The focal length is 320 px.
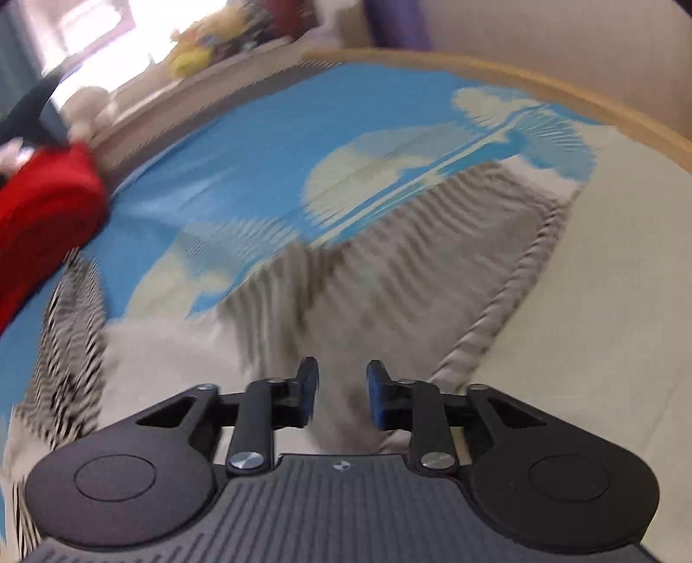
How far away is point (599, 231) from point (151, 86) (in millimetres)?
1549

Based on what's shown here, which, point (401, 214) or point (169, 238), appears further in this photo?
point (169, 238)

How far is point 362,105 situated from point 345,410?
1.932 feet

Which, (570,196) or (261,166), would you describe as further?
(261,166)

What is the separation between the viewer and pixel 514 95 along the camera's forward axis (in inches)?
18.52

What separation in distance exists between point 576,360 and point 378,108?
0.548m

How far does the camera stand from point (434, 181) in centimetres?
36.2

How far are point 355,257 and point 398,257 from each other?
0.129ft

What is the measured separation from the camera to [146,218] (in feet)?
1.666

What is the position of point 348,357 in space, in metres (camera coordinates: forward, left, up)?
(0.232, -0.003, -0.049)

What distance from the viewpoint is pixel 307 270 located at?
0.272 metres

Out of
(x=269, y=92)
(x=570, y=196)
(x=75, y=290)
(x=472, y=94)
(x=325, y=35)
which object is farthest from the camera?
(x=325, y=35)

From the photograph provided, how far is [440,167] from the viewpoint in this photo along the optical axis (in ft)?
1.239

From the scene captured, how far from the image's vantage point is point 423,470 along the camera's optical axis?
0.180 feet

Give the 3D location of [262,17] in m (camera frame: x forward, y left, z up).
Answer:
(0.925, 0.327, 1.091)

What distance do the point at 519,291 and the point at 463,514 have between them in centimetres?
23.7

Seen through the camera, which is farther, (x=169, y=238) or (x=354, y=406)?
(x=169, y=238)

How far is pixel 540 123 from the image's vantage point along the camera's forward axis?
0.401m

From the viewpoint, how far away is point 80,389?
0.285m

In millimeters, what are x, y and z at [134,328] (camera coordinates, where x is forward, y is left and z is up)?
(329, 252, -45)

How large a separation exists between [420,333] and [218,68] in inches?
46.95

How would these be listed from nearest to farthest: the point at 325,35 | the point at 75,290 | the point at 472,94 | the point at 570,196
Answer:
the point at 570,196, the point at 75,290, the point at 472,94, the point at 325,35

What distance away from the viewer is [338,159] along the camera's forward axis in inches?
17.81
